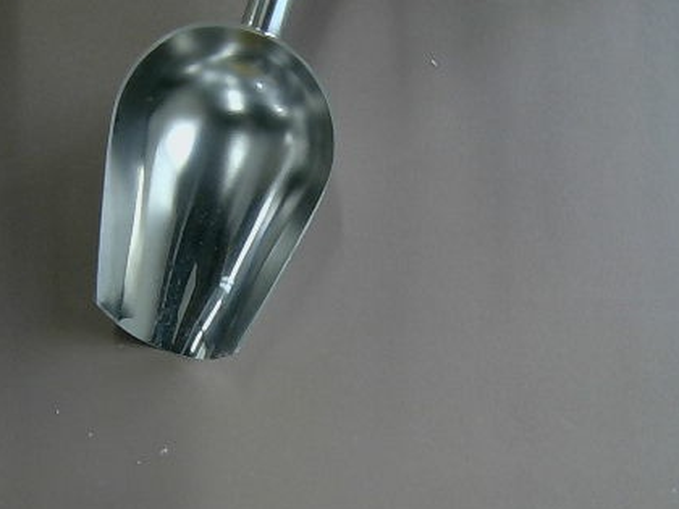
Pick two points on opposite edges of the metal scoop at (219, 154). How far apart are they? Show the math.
True span ≈ 14.7 cm
Endpoints: (200, 359), (232, 26)
Span in pixels = sqrt((232 - 200)^2 + (359 - 26)^2) = 335 px
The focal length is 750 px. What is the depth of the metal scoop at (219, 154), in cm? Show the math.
Depth = focal length * true span / span in pixels = 750 * 14.7 / 335 = 32.9 cm
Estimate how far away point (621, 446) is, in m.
0.366
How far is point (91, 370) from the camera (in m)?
0.357
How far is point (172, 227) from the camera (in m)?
0.332
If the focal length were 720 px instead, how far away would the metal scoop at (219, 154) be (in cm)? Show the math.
Depth = focal length * true span / span in pixels = 720 * 14.7 / 335 = 31.6 cm
